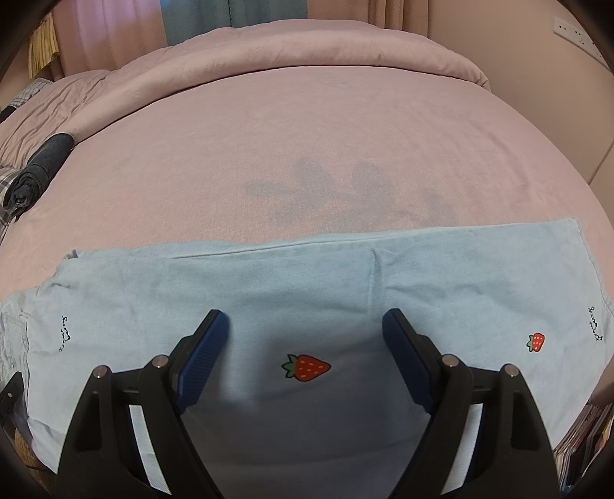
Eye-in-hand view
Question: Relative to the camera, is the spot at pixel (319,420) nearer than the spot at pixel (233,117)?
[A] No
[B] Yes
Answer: [B]

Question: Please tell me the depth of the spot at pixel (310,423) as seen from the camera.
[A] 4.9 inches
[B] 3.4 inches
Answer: [B]

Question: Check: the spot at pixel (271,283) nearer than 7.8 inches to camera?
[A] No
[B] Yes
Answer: [B]

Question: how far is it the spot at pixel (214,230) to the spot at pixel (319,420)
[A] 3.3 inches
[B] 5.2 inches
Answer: [B]

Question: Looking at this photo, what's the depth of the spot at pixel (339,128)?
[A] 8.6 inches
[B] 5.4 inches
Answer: [A]

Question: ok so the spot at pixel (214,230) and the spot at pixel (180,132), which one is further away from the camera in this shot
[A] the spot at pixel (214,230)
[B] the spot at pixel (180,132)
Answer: [B]

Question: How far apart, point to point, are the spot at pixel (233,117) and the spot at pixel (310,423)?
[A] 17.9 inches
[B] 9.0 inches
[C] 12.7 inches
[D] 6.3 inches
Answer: [C]

